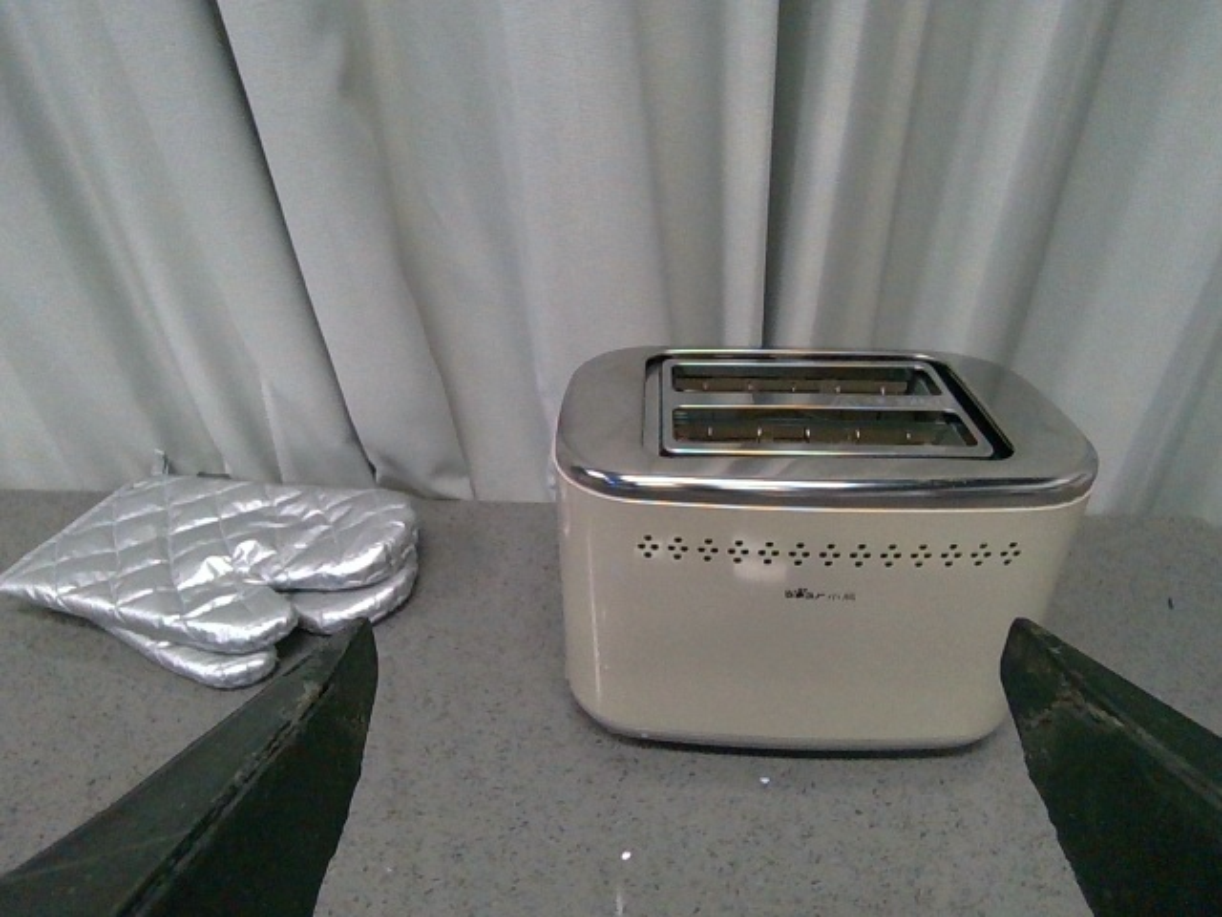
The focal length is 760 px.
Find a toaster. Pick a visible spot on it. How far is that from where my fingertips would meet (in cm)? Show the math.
Where the fingertips would meet: pixel (671, 638), depth: about 10.0 cm
Toaster: pixel (808, 539), depth: about 32.7 cm
Forward = object depth - fingertip depth = 32.7 - 10.0 = 22.7 cm
Right of the fingertips: about 7.7 cm
Down from the fingertips: about 0.9 cm
Straight-line distance = sqrt(forward^2 + right^2 + down^2) = sqrt(22.7^2 + 7.7^2 + 0.9^2) = 24.0 cm
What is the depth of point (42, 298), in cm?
55.8
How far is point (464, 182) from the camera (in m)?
0.517
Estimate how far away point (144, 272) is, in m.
0.541
